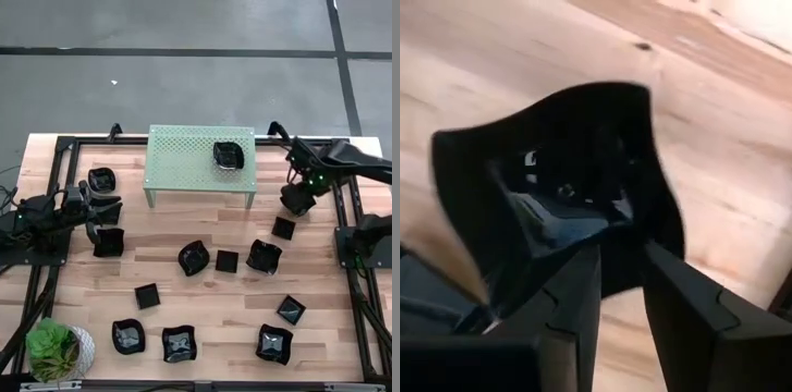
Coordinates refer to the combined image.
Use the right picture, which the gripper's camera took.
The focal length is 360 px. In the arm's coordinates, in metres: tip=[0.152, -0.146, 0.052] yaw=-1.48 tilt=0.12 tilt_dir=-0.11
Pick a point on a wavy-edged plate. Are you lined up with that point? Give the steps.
Wavy-edged plate: pixel (563, 186)
Going straight down, the gripper lands at: (611, 203)
Offset right in the picture ~ -0.022 m
Offset up in the picture ~ 0.008 m
Picture right, in the arm's axes = (cos(yaw), sin(yaw)) = (cos(-1.48), sin(-1.48)) = (0.091, -0.996)
Picture up, in the arm's axes = (-sin(yaw), cos(yaw)) = (0.996, 0.091)
Move = offset right * picture right + offset up * picture up = -0.022 * (0.091, -0.996) + 0.008 * (0.996, 0.091) = (0.006, 0.023) m
Target = tip + move = (0.152, -0.146) + (0.006, 0.023) = (0.158, -0.123) m
Length of the move = sqrt(0.006**2 + 0.023**2) = 0.024 m
Lined up (within 0.02 m)? 0.024 >= 0.02, so no
